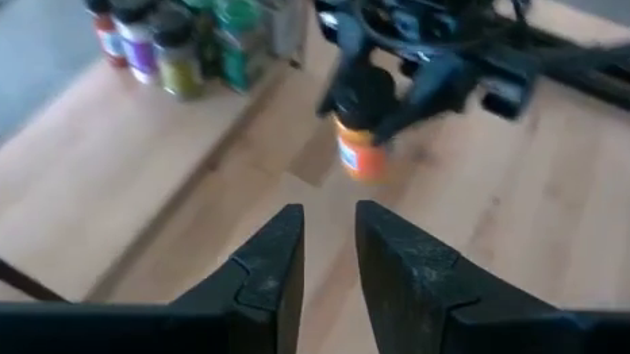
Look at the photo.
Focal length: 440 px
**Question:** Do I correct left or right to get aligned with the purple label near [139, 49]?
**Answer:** left

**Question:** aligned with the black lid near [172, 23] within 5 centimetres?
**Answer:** No

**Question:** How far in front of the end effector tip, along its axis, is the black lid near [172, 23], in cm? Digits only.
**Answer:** 34.6

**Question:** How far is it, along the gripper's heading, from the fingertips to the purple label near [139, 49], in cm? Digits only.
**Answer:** 38.3

